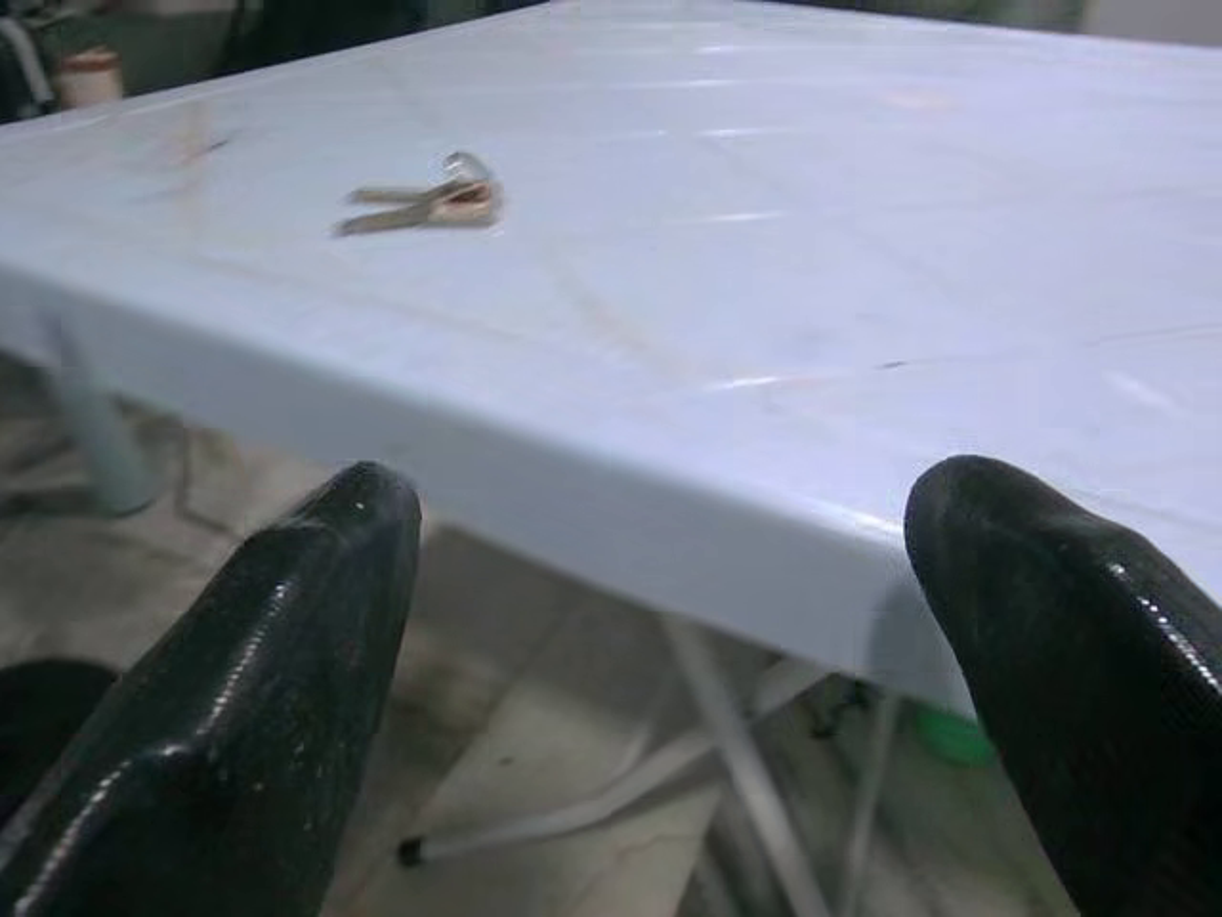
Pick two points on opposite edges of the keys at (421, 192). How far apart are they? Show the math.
True span ~ 5.3 cm
Opposite edges: (352, 197), (498, 187)
Apparent span = sqrt((498 - 352)**2 + (197 - 187)**2) = 146 px
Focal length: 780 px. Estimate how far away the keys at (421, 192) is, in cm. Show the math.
Distance = focal length * true span / apparent span = 780 * 5.3 / 146 = 28.3 cm
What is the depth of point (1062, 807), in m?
0.072
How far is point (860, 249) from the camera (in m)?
0.261
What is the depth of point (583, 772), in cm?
90.3
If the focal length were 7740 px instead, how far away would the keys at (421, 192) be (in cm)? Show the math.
Distance = focal length * true span / apparent span = 7740 * 5.3 / 146 = 281.0 cm
